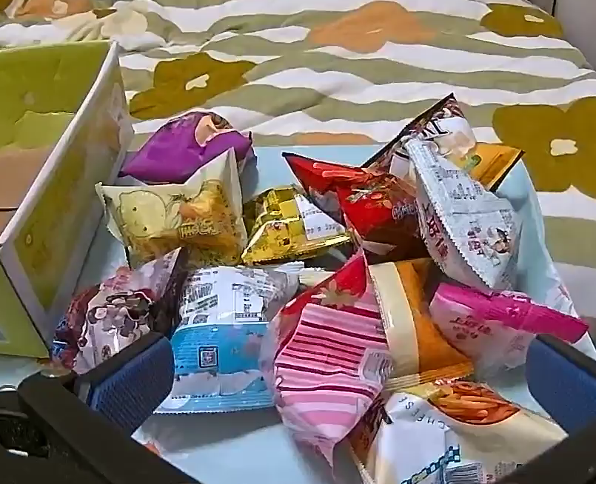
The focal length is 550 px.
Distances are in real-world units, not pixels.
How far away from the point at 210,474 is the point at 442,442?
0.507 ft

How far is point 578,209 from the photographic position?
738 mm

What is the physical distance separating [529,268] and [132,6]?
1211mm

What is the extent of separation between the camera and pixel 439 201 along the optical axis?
35.6 centimetres

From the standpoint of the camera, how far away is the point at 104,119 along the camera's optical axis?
0.487 meters

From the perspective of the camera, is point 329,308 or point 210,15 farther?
point 210,15

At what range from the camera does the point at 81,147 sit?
0.436 meters

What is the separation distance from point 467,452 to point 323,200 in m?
0.232

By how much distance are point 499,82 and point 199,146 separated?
733mm

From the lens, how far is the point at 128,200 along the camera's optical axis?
1.352 ft

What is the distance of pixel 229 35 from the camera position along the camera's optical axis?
3.888 feet

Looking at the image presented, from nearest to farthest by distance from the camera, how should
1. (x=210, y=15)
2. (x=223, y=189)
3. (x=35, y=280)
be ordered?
(x=35, y=280) < (x=223, y=189) < (x=210, y=15)

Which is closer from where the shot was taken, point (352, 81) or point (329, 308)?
point (329, 308)

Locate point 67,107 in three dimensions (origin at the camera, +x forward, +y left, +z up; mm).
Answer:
(577, 265, 149)

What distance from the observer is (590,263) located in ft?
2.329

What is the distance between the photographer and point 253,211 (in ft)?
1.513

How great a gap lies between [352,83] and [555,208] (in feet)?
1.486

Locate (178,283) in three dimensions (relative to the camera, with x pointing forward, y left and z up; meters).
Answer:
(0.374, 0.083, -0.028)

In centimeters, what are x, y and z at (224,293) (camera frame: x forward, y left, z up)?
(36.2, 4.8, -3.4)

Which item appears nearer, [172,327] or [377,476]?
[377,476]

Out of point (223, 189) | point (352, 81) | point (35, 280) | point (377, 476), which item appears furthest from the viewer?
point (352, 81)

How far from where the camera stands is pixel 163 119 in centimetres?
95.7

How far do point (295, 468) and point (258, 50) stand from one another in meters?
0.943
